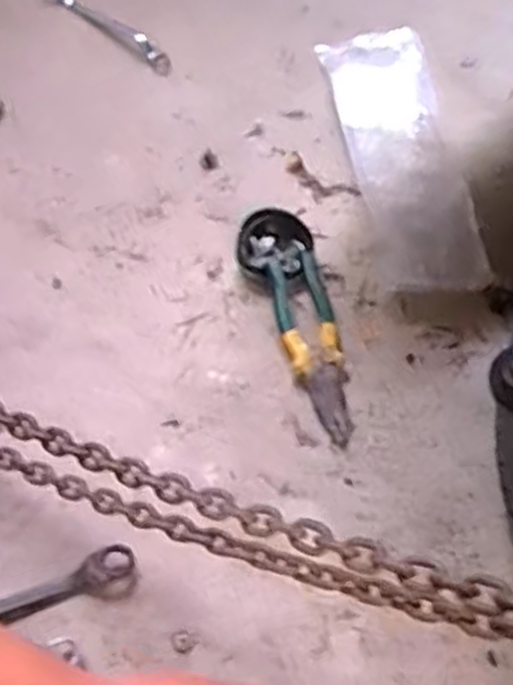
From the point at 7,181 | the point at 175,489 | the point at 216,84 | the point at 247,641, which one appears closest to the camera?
the point at 175,489

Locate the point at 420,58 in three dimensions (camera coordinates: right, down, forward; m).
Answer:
(0.198, -0.336, 0.998)

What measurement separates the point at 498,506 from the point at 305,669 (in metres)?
0.22

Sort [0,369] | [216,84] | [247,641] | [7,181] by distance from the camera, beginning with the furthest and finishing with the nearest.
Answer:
1. [216,84]
2. [7,181]
3. [0,369]
4. [247,641]

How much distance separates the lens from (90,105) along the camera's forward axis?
3.199 feet

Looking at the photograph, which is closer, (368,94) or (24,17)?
(368,94)

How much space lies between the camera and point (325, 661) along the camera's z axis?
61.6 cm

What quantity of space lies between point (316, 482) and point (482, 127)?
510 millimetres

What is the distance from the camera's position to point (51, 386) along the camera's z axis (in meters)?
0.76

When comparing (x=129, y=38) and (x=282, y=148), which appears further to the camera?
(x=129, y=38)

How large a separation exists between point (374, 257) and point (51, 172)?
1.202 feet

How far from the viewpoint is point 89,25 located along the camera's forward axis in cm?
107.4

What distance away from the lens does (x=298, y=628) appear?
632mm

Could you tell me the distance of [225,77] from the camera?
1.03 m

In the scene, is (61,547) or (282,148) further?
(282,148)

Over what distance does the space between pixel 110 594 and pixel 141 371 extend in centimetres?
22.2

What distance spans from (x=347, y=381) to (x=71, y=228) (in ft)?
1.11

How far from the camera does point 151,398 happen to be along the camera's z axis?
755mm

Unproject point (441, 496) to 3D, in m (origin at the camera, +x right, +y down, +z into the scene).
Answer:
(0.164, 0.136, 0.696)

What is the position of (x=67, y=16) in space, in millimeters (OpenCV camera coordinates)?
(-239, -411, 1084)

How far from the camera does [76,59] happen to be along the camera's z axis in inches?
40.69

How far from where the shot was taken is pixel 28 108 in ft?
3.18

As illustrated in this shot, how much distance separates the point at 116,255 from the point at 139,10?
529mm
